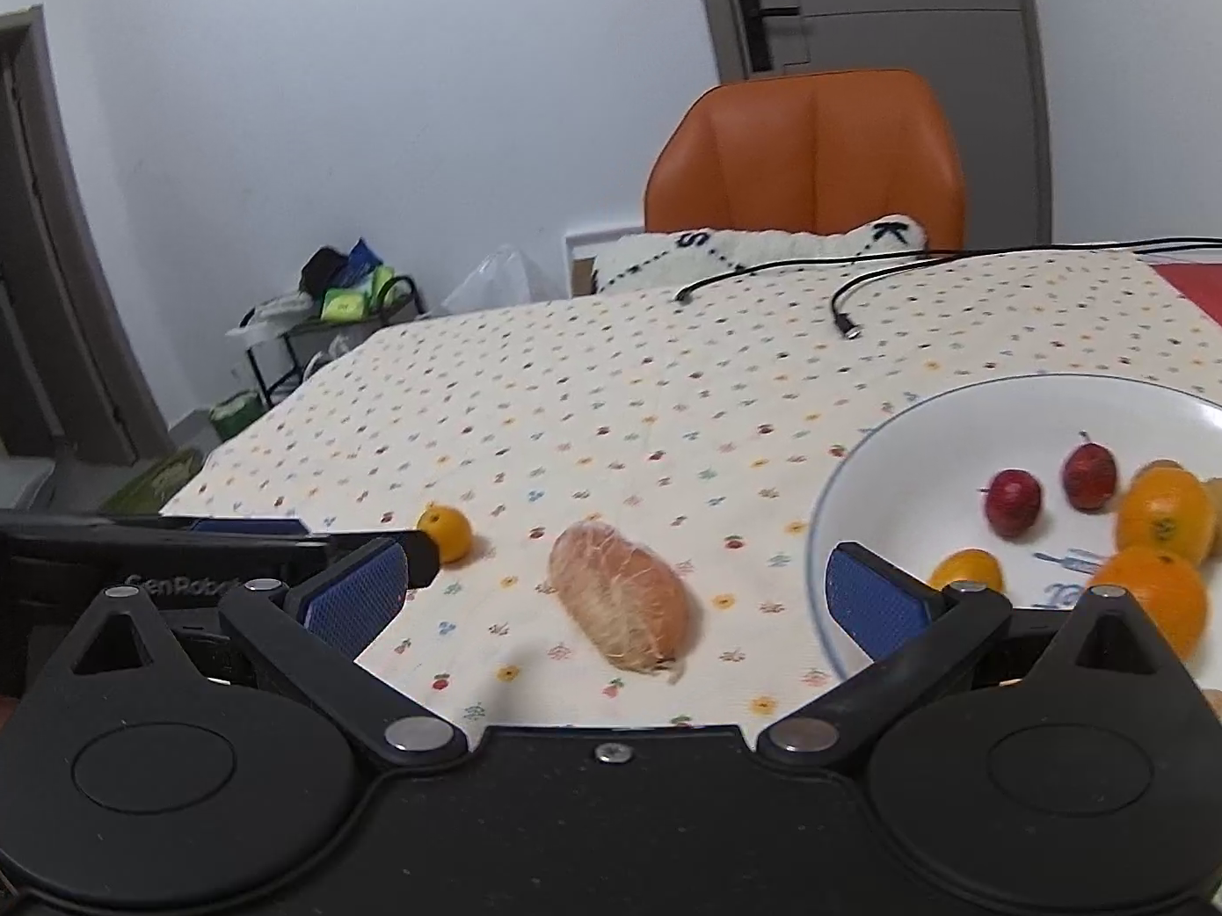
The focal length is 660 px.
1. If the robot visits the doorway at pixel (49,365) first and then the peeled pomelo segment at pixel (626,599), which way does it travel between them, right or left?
Right
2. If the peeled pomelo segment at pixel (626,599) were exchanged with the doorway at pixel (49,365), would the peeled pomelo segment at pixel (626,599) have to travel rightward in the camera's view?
No
